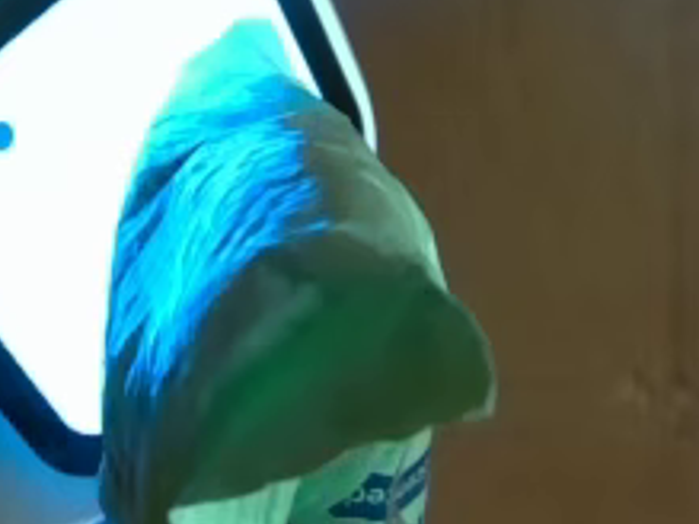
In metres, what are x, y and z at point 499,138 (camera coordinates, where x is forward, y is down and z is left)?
(0.245, -0.029, -0.034)

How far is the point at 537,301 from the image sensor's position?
268 millimetres

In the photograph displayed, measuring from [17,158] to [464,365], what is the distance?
0.259ft

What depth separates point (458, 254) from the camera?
0.268 meters

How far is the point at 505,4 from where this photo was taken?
0.739ft

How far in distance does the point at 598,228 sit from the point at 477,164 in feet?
0.102

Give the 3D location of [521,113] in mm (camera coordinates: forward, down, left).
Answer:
(239, -34, -38)

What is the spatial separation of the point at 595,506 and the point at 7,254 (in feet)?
0.683

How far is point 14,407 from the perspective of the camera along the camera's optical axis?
0.143m

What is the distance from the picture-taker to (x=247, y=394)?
7.6cm

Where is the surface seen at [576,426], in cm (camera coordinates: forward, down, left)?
(28.6, 4.3, -5.8)

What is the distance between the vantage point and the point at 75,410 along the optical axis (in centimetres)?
15.0

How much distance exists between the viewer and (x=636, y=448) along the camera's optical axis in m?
0.283

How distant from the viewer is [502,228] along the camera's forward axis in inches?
10.18

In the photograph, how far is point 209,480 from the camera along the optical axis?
2.97 inches
